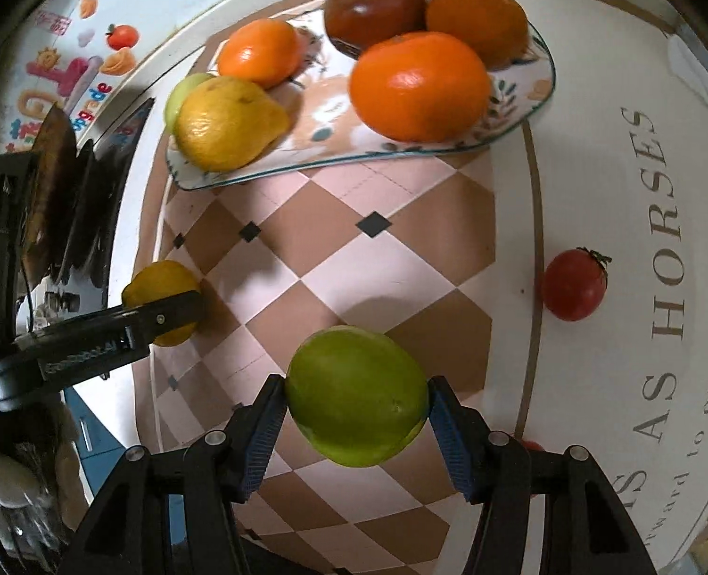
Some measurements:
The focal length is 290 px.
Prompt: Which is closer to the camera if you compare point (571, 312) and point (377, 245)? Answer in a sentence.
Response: Point (571, 312) is in front.

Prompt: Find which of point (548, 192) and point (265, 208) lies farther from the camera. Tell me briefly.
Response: Probably point (265, 208).

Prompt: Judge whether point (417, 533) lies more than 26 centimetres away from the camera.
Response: No

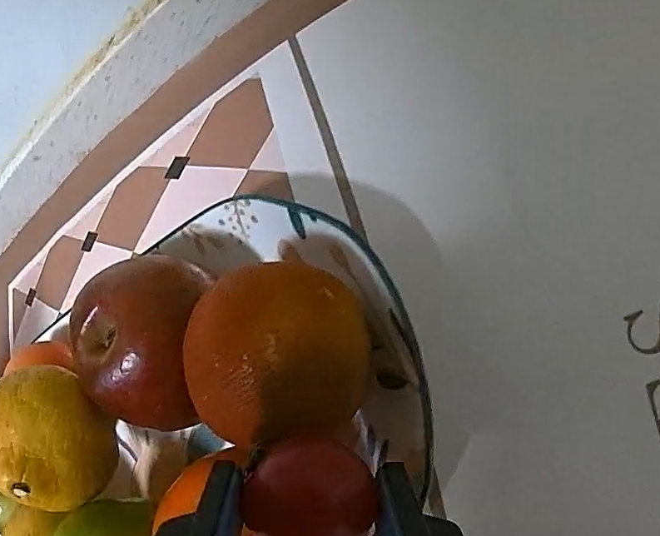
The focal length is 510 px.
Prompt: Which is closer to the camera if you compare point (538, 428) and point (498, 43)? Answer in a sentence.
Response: Point (538, 428) is in front.

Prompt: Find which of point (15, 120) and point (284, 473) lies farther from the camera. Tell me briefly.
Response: Probably point (15, 120).

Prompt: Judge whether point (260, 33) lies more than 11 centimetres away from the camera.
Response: Yes

